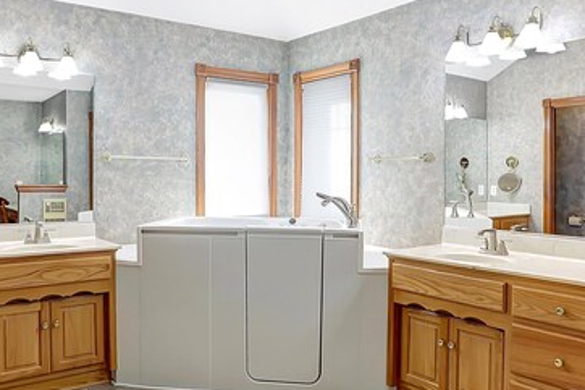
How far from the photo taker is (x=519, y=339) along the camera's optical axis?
2.54 m

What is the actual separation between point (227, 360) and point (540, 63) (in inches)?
93.6

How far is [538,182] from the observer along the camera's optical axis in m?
3.03

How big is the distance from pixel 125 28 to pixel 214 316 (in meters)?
2.16

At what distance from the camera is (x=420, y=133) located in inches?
145

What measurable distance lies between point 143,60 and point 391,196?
204 centimetres

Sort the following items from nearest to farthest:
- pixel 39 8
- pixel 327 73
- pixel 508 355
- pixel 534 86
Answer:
pixel 508 355 → pixel 534 86 → pixel 39 8 → pixel 327 73

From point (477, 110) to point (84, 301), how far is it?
257 cm

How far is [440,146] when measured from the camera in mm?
3546

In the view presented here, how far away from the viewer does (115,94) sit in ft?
12.9

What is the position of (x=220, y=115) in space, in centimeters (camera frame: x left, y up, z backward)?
(58, 64, -445)

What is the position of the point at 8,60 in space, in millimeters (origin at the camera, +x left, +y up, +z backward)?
(1835, 869, -3549)

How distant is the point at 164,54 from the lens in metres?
4.13

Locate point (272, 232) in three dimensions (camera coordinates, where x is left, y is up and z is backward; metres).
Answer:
(0.12, -0.21, -3.18)

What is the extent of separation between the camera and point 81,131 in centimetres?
381

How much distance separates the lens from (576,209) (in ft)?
9.35

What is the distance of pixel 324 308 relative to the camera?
316 centimetres

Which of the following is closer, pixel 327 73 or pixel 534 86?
pixel 534 86

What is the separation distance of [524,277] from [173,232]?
1.86m

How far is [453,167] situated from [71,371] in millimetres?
2559

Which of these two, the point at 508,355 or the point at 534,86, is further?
the point at 534,86

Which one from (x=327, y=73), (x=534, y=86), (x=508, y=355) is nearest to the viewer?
(x=508, y=355)

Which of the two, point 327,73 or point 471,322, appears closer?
point 471,322
